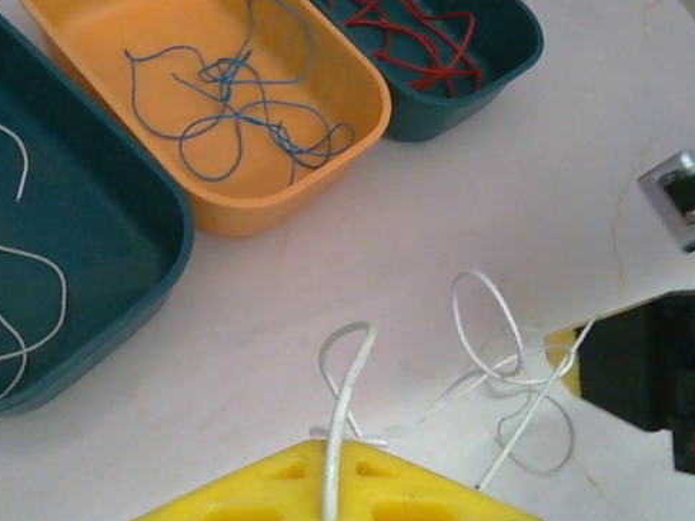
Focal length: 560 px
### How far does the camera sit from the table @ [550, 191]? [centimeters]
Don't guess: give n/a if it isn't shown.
46.9 cm

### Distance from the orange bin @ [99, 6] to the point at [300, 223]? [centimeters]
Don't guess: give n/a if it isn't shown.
22.5 cm

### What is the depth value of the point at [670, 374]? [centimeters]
25.3 cm

